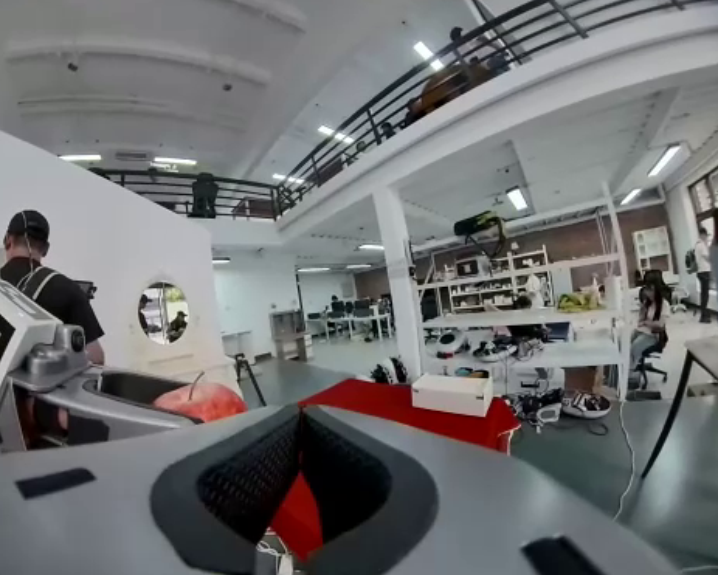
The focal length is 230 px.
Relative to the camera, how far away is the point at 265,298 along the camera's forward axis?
526.6 centimetres

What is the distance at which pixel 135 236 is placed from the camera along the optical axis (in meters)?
1.46

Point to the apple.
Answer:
(202, 399)

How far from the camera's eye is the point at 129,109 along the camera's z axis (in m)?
2.78

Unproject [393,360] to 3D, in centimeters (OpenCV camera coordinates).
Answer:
(39.6, 80.9, 258.7)

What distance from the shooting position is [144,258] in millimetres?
1515

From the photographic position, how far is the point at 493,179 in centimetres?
340.0

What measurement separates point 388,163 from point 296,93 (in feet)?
10.35

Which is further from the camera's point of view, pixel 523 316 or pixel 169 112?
pixel 169 112

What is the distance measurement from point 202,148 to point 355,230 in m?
4.88

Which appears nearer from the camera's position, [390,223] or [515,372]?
[515,372]

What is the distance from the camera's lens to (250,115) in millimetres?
4466

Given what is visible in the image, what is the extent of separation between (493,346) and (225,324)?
4828 mm

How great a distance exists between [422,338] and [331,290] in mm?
4385

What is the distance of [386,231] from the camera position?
108.12 inches

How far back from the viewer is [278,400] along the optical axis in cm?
279.1

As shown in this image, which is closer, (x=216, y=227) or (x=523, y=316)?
(x=523, y=316)

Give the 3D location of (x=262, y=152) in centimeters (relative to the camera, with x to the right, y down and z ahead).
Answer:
(-222.4, -336.3, 497.6)
